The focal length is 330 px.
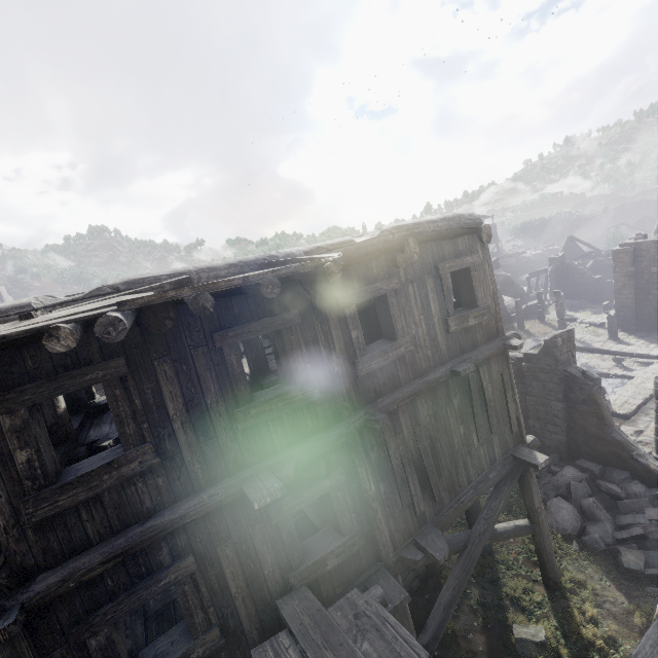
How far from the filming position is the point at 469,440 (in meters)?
7.14

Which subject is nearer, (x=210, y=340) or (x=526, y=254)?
(x=210, y=340)

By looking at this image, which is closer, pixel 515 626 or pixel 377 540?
pixel 377 540

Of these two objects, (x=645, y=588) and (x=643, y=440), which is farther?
(x=643, y=440)

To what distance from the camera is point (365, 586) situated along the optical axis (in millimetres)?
5660

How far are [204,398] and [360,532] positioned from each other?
3.56m

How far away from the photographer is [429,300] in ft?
21.4

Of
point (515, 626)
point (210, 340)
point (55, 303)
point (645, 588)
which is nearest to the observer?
point (55, 303)

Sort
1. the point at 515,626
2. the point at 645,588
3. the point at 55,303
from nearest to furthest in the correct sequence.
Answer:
the point at 55,303 < the point at 515,626 < the point at 645,588

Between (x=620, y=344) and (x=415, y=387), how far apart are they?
25258 mm

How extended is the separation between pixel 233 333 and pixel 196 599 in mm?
3555

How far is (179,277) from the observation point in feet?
14.1

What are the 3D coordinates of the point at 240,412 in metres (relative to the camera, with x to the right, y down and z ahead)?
(-1.25, 1.18, 4.64)

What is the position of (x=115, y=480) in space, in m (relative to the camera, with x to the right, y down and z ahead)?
(-2.54, 1.80, 3.91)

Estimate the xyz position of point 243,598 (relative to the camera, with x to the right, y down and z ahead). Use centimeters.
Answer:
(-123, 386, 471)

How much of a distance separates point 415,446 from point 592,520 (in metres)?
8.68

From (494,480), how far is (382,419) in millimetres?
3985

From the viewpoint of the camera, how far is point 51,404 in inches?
275

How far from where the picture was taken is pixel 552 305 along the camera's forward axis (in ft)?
122

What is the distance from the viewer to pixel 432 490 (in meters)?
6.41

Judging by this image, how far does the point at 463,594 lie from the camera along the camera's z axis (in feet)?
29.5

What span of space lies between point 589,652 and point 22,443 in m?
11.6

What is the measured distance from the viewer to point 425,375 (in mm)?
6434
